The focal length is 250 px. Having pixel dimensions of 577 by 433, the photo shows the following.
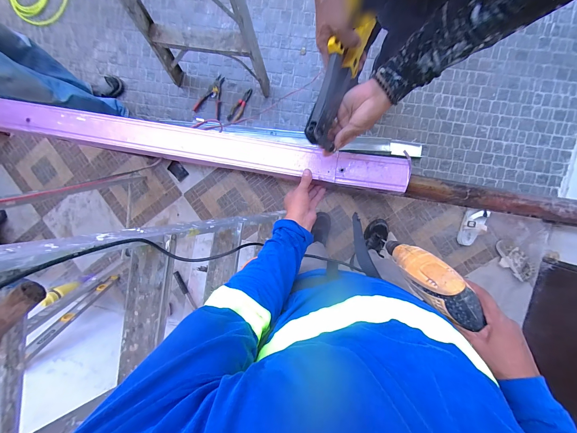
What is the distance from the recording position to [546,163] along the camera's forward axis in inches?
48.83

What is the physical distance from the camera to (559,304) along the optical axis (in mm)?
1297

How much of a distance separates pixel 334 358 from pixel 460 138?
1.392 m

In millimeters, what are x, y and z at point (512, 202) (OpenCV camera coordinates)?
(492, -31, 554)

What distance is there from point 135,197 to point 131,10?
35.96 inches

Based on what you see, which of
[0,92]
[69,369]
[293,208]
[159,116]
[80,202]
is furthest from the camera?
[80,202]

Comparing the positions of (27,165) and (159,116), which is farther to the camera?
(27,165)

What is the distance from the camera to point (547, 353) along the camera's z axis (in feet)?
4.649

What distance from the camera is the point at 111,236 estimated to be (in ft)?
1.420

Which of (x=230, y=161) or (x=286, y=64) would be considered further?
(x=286, y=64)

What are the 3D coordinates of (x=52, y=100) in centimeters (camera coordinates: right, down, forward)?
(-93.8, -46.1, 100.3)

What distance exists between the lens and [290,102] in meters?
1.350

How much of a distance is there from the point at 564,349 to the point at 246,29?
7.083 feet

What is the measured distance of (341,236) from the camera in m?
1.359

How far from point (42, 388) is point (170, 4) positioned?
6.297ft

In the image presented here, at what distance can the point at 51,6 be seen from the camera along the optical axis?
1451 millimetres

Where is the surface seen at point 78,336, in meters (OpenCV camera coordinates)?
(-1.082, 0.617, 1.299)

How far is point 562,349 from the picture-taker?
4.402 feet

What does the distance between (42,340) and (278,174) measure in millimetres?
1400

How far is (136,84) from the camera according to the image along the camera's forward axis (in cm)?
142.7

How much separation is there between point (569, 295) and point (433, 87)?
3.967 ft

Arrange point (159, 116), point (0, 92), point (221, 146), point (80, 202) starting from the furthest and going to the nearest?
point (80, 202) > point (159, 116) > point (0, 92) > point (221, 146)
